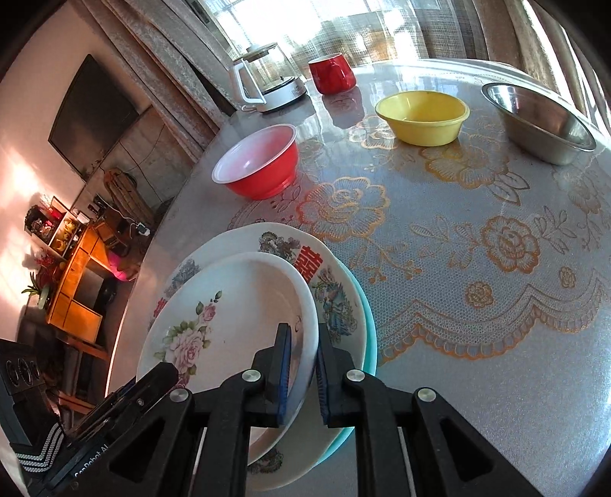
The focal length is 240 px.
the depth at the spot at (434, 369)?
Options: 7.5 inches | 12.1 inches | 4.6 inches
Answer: 4.6 inches
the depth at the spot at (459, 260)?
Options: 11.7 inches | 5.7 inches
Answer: 5.7 inches
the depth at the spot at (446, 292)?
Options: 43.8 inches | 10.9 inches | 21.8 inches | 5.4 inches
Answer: 5.4 inches
